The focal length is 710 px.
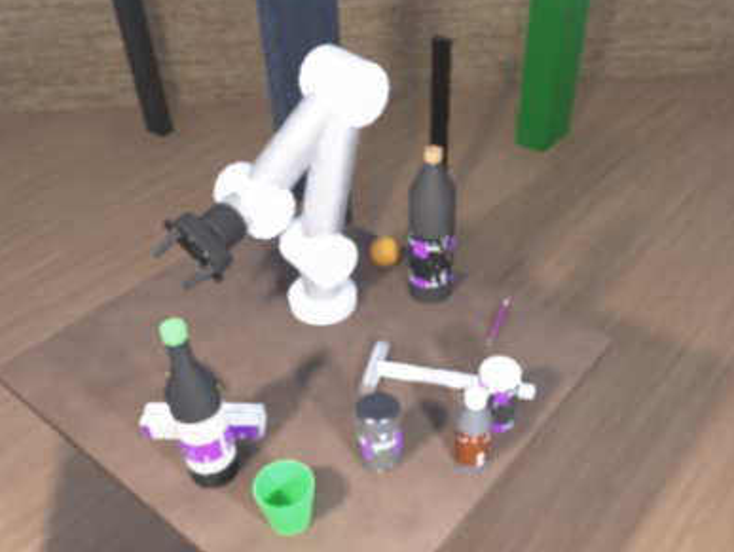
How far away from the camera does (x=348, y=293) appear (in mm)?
1398

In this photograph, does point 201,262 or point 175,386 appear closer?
point 175,386

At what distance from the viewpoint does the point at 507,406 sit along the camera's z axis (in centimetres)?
110.2

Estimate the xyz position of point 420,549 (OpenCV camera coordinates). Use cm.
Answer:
(7.6, 38.9, 97.8)

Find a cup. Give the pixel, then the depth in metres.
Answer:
[285,492], 1.039 metres

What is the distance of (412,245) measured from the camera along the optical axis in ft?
4.45

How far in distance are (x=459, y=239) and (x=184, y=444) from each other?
2.06 m

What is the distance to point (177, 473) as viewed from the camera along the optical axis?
3.626 feet

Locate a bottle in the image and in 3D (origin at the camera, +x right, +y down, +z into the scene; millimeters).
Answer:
(473, 431), at (156, 228, 1021)

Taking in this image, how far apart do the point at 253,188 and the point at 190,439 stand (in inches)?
18.11

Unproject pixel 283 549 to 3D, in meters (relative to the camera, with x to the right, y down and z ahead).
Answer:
(-0.120, 0.392, 0.988)

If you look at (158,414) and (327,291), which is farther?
(327,291)

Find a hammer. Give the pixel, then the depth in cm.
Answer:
(420, 374), 122.7 cm

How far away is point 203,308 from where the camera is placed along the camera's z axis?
4.708 ft

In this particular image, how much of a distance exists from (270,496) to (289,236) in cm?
50.7

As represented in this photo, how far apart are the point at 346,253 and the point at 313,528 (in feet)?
1.69

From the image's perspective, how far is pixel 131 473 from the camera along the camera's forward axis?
3.639 feet

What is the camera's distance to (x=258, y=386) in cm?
125.2

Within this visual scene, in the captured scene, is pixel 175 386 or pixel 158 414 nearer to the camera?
pixel 175 386

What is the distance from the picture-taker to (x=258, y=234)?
128.5 centimetres
